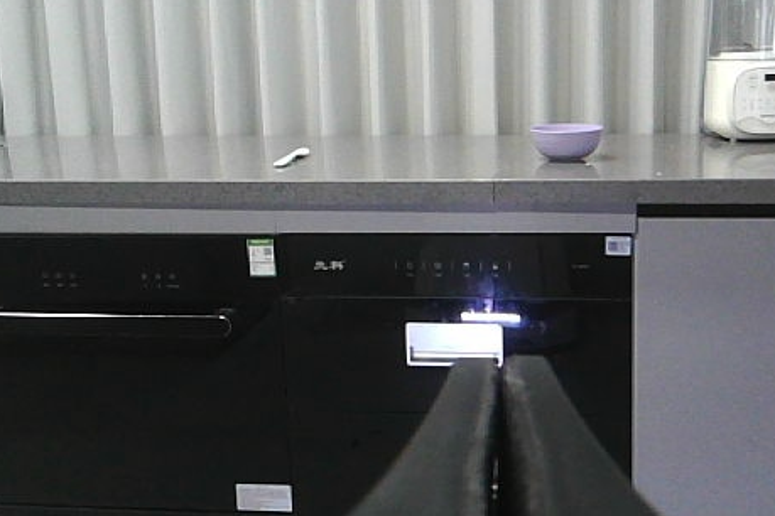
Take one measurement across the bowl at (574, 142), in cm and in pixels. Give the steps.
True span ~ 11.2 cm
Opposite edges: (534, 142), (598, 142)
Span in the image = 598 - 534 = 64 px
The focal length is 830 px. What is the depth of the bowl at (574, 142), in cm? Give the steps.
Distance from the camera = focal length * true span / span in the image = 830 * 11.2 / 64 = 145.2 cm
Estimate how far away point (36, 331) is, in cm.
142.3
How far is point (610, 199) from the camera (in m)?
1.295
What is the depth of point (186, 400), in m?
1.442
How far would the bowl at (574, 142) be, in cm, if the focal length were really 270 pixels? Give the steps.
Distance from the camera = focal length * true span / span in the image = 270 * 11.2 / 64 = 47.2 cm
